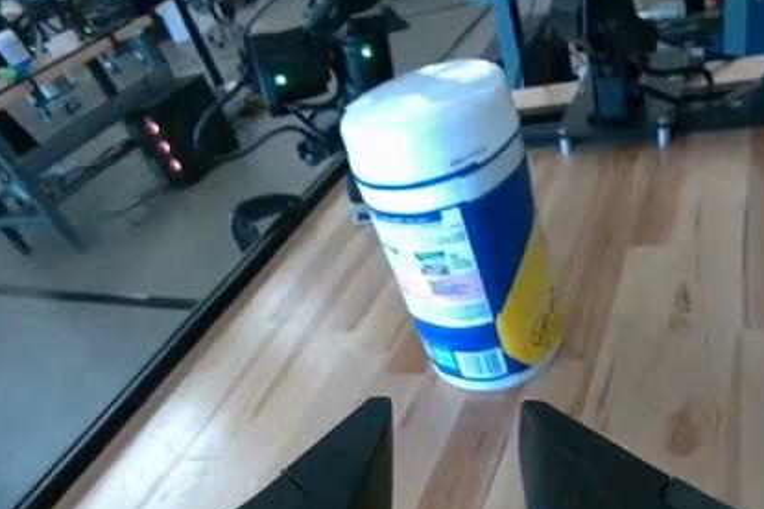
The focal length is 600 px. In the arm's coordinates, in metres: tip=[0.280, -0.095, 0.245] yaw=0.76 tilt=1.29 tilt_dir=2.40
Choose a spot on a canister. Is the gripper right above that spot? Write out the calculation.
Canister: pixel (453, 218)
Where the gripper would land: below the image
Offset right in the image ≈ -0.005 m
Offset up in the image ≈ 0.246 m
Image right, in the arm's axes = (cos(yaw), sin(yaw)) = (cos(0.76), sin(0.76)) = (0.725, 0.689)
Image up, in the arm's axes = (-sin(yaw), cos(yaw)) = (-0.689, 0.725)
Move = offset right · image right + offset up · image up = -0.005 · (0.725, 0.689) + 0.246 · (-0.689, 0.725) = (-0.173, 0.175) m
New position = tip + move = (0.280, -0.095) + (-0.173, 0.175) = (0.107, 0.080) m
Length of the move = √((-0.173)² + 0.175²) = 0.246 m
Lined up (within 0.02 m)? 0.246 ≥ 0.02, so no
